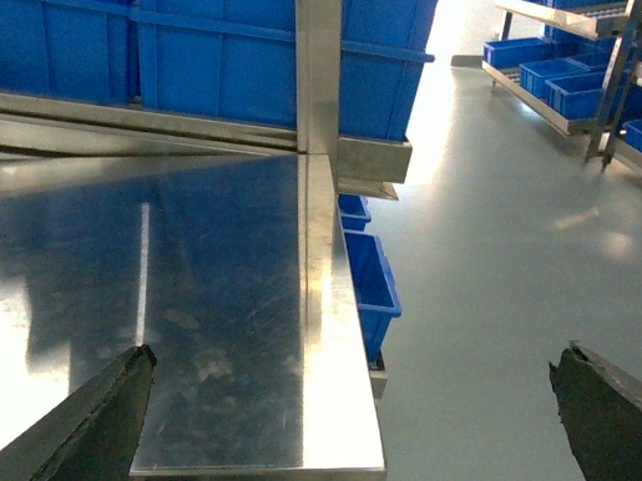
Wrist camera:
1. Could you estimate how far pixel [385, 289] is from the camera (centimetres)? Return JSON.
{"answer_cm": 121.7}
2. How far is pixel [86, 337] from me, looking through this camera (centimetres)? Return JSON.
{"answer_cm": 41.7}
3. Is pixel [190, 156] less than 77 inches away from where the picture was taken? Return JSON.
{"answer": true}
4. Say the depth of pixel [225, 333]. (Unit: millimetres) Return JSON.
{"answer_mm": 427}
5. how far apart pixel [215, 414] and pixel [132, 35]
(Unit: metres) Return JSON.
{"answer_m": 0.721}
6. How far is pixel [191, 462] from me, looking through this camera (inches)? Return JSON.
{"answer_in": 12.4}
